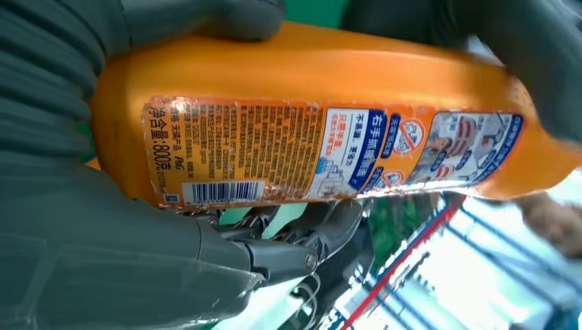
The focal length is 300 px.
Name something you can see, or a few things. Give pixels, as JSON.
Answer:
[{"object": "bottle", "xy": [322, 103]}]

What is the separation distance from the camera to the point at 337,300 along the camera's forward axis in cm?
87.0

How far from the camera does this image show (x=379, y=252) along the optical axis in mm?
2732
